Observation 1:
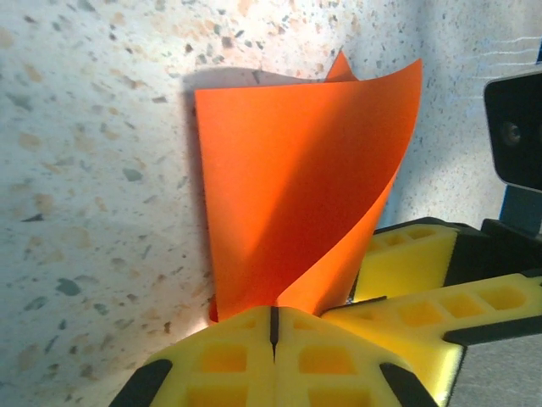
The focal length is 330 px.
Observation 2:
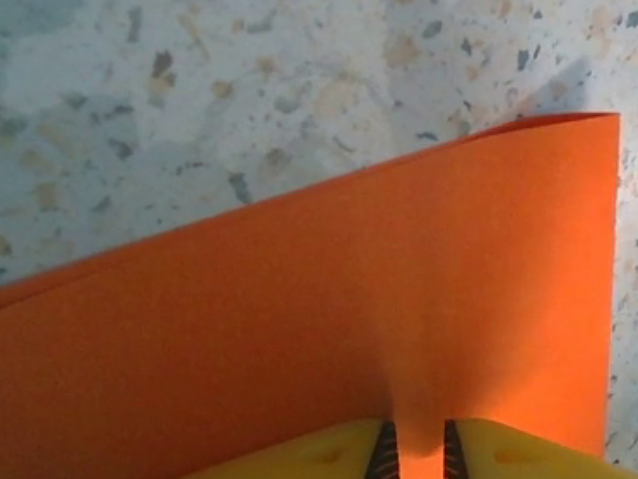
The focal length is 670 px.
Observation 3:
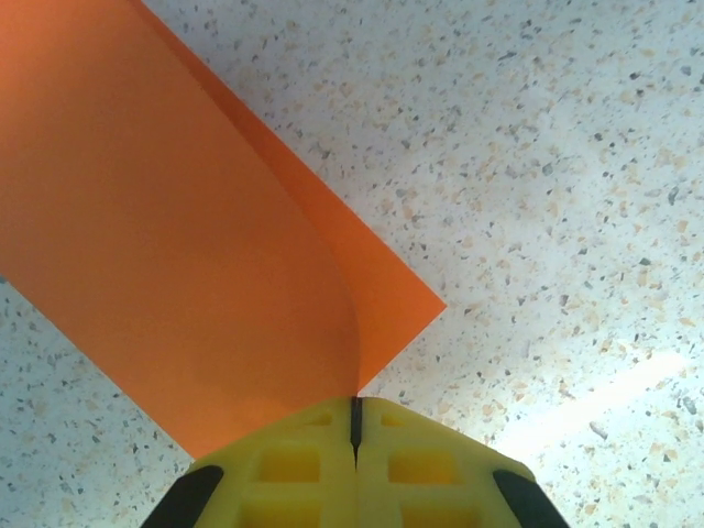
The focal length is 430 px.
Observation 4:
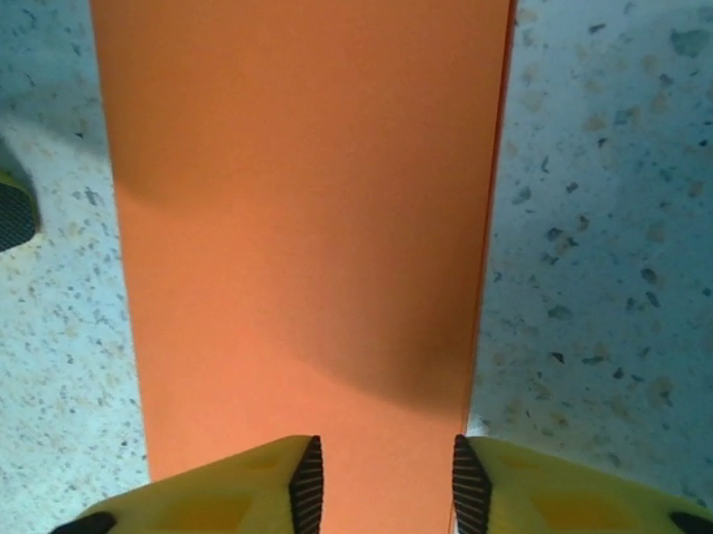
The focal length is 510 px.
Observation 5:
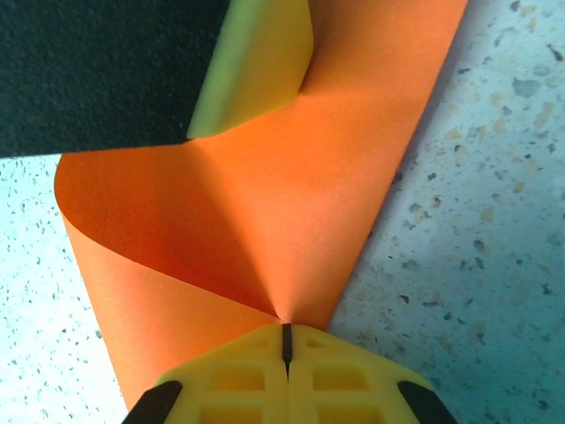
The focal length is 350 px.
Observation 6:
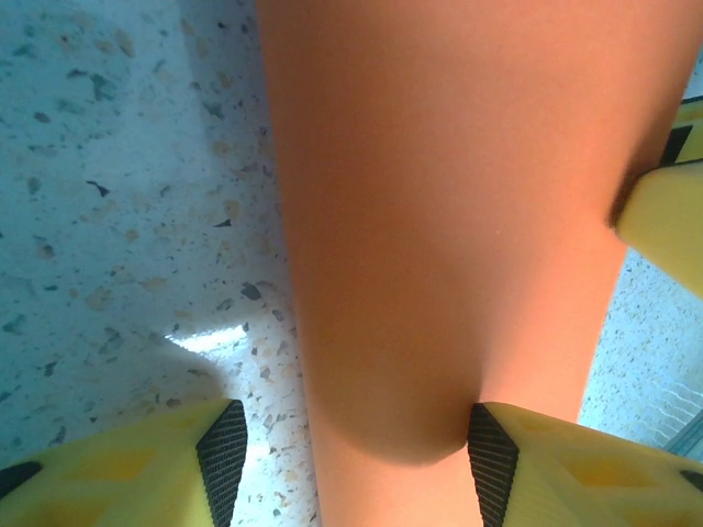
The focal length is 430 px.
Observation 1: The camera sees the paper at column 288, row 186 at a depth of ten centimetres.
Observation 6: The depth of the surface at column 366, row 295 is eight centimetres.
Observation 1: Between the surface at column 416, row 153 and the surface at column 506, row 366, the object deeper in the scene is the surface at column 416, row 153.
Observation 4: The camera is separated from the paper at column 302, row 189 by ten centimetres.
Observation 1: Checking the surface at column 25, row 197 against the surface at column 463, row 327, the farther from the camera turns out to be the surface at column 463, row 327.
